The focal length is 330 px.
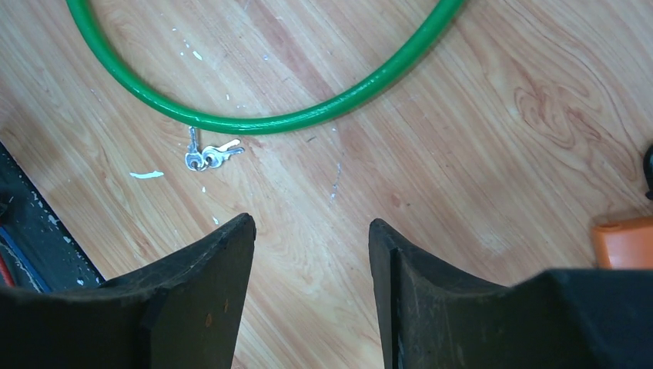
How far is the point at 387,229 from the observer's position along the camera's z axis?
4.84 inches

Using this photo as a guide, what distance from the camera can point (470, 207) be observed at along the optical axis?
0.211 m

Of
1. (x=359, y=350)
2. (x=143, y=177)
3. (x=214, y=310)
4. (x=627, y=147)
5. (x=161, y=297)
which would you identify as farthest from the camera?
(x=143, y=177)

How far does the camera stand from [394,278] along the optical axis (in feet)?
0.289

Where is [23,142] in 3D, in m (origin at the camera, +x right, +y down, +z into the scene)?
(-0.275, -0.037, 0.300)

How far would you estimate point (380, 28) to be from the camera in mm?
206

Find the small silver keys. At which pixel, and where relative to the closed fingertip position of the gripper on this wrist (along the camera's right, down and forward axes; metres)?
(208,156), offset (-0.081, -0.038, 0.101)

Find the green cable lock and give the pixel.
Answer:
(269, 123)

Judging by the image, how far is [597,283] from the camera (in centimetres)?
3.3

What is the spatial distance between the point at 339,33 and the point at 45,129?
27.4cm

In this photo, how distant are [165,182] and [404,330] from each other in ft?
0.796

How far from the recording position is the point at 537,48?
186 mm

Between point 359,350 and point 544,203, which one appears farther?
point 359,350

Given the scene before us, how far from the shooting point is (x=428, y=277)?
7.7cm

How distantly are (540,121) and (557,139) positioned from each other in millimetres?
14

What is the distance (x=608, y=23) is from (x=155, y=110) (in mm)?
298

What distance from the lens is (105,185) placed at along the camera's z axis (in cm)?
28.5

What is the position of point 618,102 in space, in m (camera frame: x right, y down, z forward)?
(0.164, -0.044, 0.181)

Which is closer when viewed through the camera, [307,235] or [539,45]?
[539,45]
